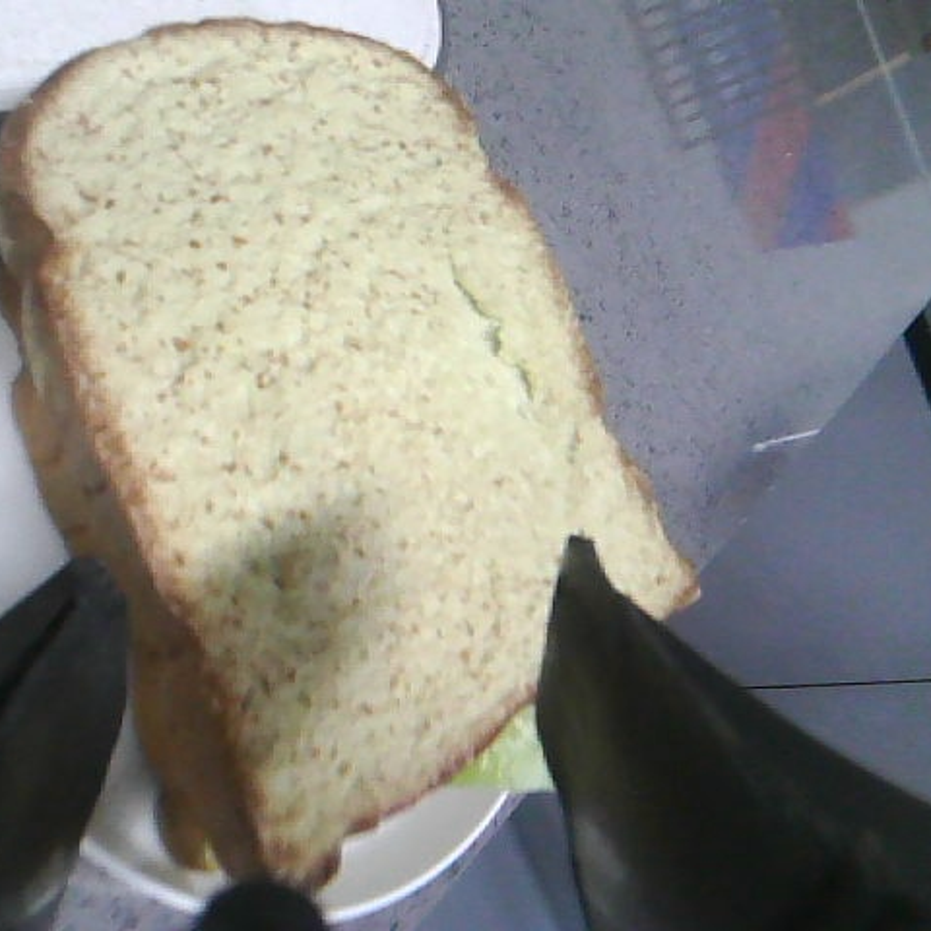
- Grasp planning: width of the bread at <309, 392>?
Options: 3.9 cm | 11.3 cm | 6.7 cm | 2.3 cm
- 11.3 cm
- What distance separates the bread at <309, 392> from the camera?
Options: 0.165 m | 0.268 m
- 0.165 m
